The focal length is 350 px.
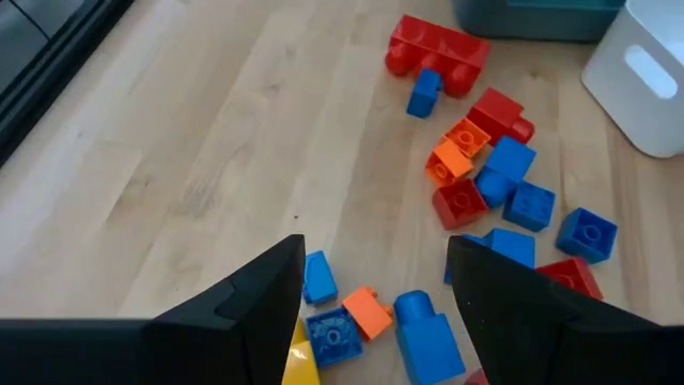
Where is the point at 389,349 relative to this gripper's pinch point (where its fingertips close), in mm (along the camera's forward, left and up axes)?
(136, -22, -90)

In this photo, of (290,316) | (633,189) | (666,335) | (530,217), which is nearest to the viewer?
(666,335)

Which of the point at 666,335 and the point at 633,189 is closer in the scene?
the point at 666,335

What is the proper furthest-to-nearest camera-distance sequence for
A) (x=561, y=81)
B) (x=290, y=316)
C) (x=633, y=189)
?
(x=561, y=81)
(x=633, y=189)
(x=290, y=316)

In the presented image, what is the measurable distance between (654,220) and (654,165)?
0.061 meters

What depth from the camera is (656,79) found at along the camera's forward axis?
294 mm

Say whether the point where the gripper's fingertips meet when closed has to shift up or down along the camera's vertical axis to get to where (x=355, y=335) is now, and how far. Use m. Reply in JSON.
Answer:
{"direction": "down", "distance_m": 0.072}

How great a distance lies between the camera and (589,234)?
27.3 cm

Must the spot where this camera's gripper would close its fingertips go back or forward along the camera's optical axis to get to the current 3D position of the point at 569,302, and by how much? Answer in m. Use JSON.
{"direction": "back", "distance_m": 0.044}

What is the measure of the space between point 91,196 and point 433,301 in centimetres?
29.1

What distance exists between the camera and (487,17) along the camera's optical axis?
36.4 centimetres

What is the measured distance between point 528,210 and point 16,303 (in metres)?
0.393

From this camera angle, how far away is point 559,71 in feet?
1.209

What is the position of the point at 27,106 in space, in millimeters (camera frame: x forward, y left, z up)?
(309, 286, 81)

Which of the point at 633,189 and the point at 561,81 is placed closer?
the point at 633,189

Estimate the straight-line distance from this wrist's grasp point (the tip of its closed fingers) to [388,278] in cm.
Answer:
16.6

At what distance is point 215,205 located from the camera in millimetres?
288

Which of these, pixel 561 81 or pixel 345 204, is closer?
pixel 345 204

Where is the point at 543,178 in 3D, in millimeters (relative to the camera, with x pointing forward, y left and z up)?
(311, -179, 16)

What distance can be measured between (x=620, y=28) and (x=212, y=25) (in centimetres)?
40.0

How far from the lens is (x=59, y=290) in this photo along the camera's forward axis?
10.00 inches

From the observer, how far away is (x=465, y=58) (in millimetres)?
329

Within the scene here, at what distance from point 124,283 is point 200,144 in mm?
130

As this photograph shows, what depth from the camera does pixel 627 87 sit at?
0.317 metres

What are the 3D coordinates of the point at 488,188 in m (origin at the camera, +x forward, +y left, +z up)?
(0.276, -0.115, 0.006)

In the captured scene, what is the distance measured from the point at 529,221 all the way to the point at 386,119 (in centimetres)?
15.4

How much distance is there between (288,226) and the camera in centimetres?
28.3
